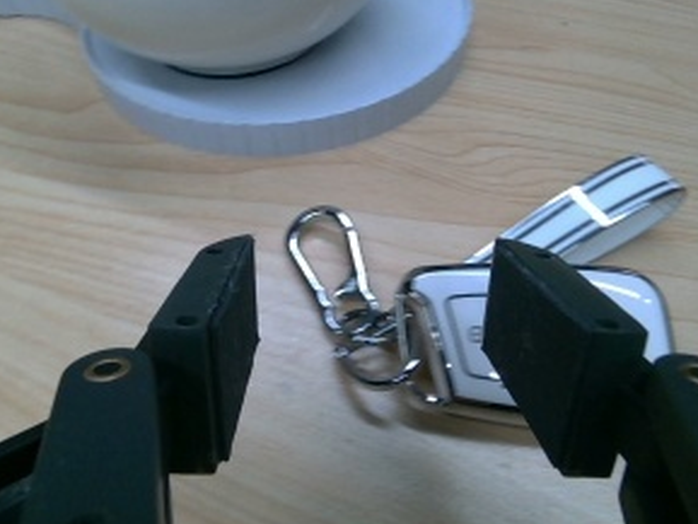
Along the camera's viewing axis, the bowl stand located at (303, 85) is 7.6 inches out.
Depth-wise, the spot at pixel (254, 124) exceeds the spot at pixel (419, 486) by 2.1 inches.
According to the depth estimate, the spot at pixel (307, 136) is 7.4 inches from the camera.
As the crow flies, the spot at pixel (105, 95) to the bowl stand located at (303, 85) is 3.2 inches.
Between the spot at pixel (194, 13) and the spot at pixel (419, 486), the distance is 5.6 inches.
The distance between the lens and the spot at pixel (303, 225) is 6.7 inches.
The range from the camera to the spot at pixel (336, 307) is 6.1 inches.
